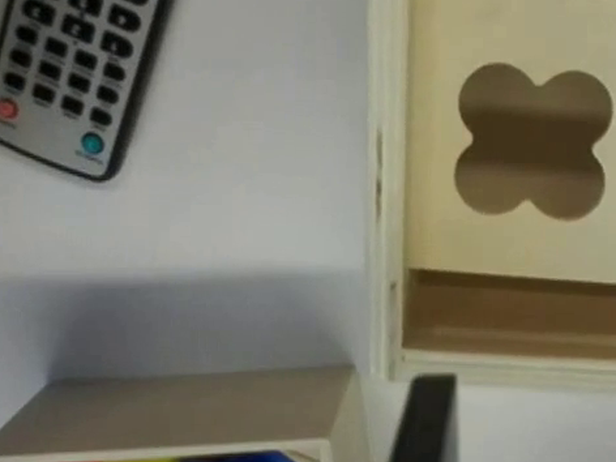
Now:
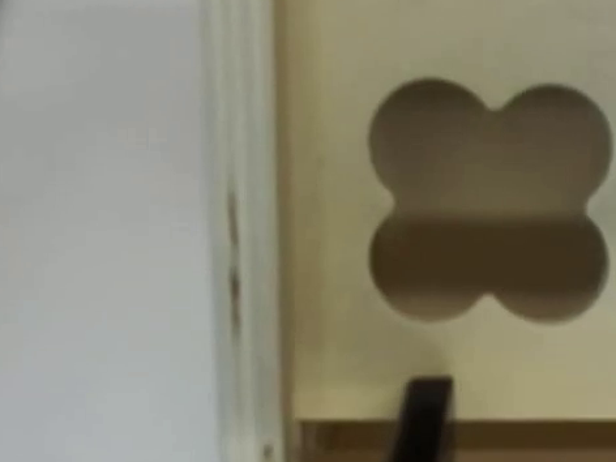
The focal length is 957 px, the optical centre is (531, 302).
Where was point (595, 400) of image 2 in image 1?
out of view
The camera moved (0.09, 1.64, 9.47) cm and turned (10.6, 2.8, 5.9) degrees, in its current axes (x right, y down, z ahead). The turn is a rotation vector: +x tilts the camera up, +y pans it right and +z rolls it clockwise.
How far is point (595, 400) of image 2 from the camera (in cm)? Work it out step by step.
Same point in image 1: out of view, so can't triangulate
Depth ≈ 15.7 cm
